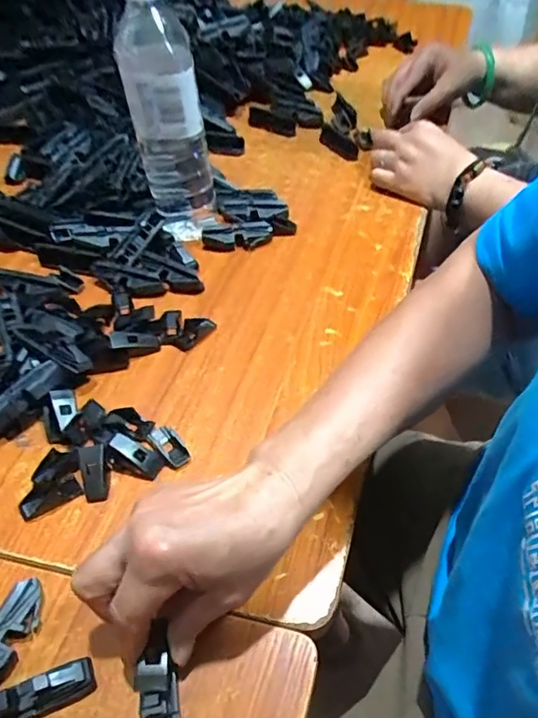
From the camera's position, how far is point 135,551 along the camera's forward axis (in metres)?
0.248

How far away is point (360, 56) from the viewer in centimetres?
100.0

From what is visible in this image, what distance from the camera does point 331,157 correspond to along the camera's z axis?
29.05 inches

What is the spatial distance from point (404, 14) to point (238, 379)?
0.961m

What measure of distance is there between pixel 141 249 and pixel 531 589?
48.8 cm

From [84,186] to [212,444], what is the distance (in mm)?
384

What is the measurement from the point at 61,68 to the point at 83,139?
20.4cm

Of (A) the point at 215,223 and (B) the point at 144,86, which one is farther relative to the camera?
(A) the point at 215,223

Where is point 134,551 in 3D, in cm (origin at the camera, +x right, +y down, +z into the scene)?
(-6.8, 9.9, 24.8)

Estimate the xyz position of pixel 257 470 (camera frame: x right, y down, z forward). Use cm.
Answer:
(-0.6, 6.6, 28.2)

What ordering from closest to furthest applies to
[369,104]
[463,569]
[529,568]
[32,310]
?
[529,568] < [463,569] < [32,310] < [369,104]

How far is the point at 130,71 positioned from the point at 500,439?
0.442 m

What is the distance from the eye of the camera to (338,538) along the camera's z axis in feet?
1.094

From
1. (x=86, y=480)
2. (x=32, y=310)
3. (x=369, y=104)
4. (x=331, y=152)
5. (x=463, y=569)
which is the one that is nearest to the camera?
(x=463, y=569)

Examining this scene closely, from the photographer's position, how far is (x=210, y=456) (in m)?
0.394

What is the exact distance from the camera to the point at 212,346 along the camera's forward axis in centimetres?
48.4

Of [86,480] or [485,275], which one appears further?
[86,480]

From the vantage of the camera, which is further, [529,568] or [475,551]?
[475,551]

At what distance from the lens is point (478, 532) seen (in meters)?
0.276

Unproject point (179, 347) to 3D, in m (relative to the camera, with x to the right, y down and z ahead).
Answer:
(-0.078, -0.003, 0.484)

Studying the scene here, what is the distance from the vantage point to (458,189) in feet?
1.983

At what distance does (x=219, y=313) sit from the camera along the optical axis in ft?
1.683

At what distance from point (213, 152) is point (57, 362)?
1.314 ft
